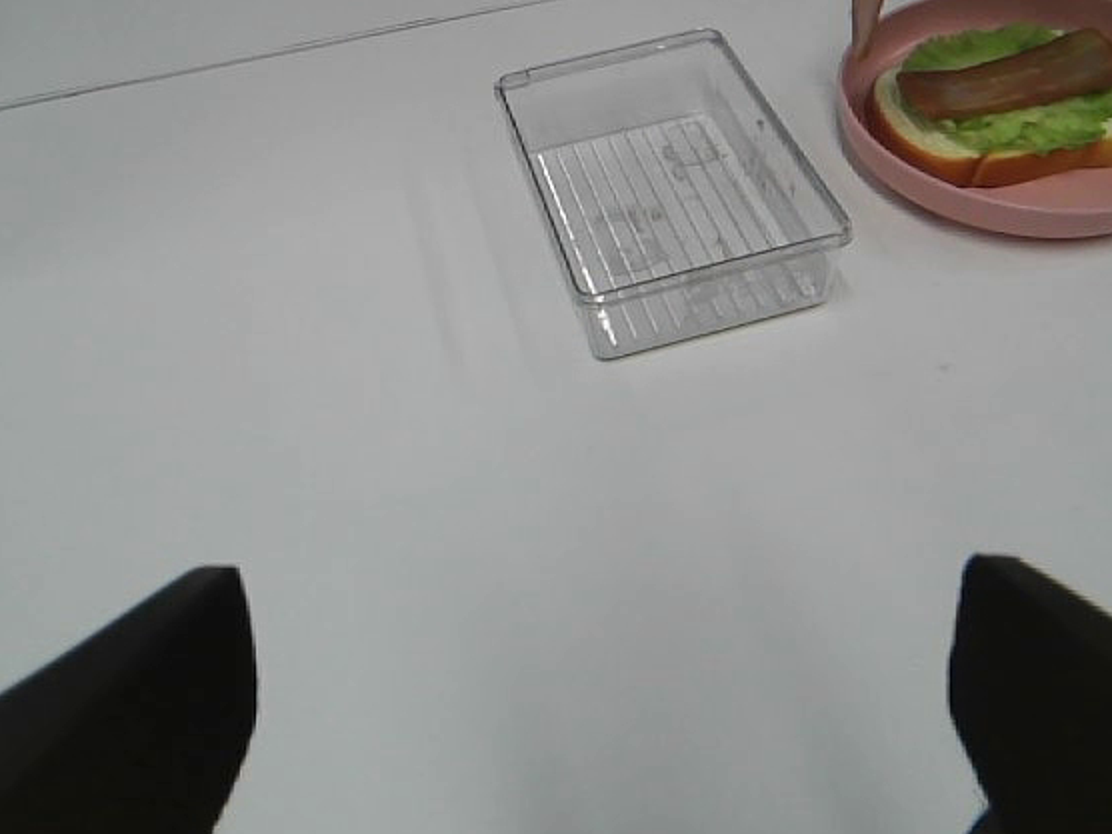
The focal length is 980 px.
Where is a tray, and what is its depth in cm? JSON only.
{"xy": [675, 183], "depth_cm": 55.9}
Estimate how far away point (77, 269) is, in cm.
54.3
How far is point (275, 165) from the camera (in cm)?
59.4
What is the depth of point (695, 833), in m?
0.333
